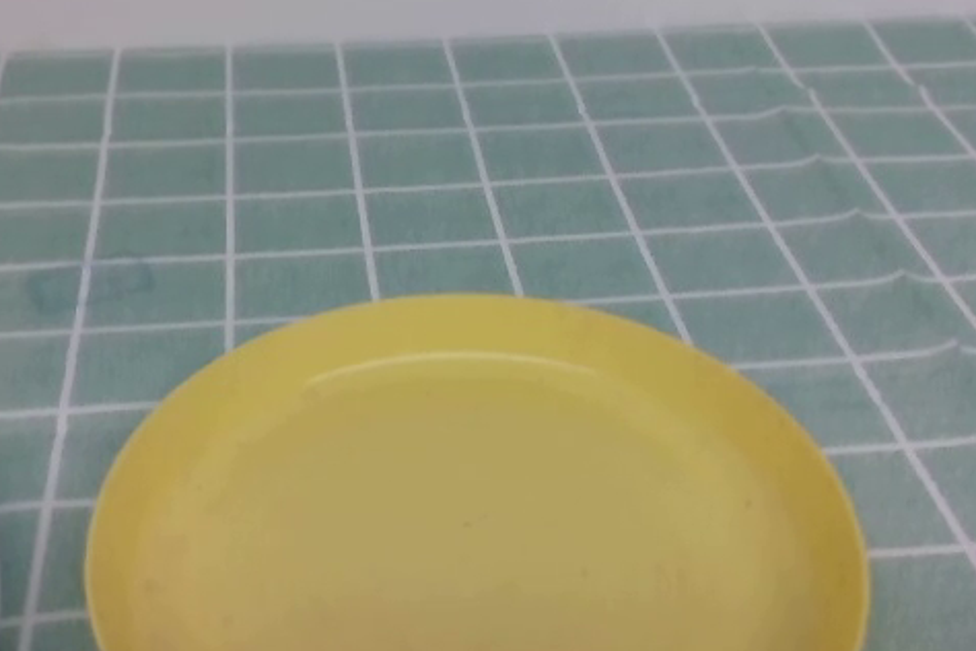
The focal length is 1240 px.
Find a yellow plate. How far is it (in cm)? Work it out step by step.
Position in the image: (489, 584)
Endpoints: (87, 583), (865, 583)
Size in pixels = 865 - 87 = 778 px
True size ≈ 18.6 cm
Distance = focal length × true size / size in pixels = 1240 × 18.6 / 778 = 29.6 cm
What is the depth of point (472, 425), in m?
0.36
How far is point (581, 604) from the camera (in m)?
0.31
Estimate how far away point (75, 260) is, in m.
0.41
